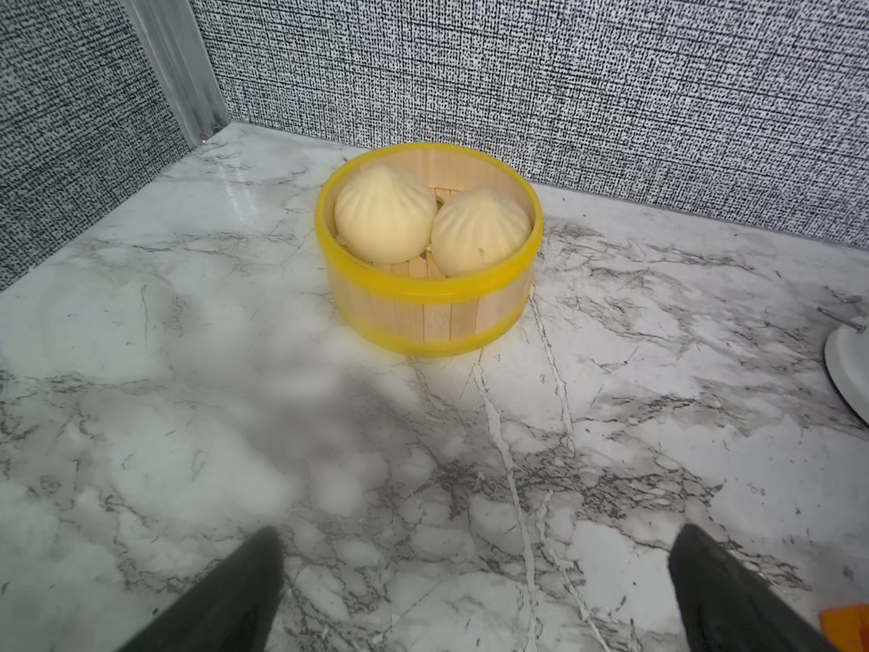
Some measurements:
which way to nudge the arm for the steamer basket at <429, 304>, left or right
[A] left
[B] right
[A] left
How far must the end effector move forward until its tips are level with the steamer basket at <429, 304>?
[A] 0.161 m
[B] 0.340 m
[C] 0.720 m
[A] 0.161 m
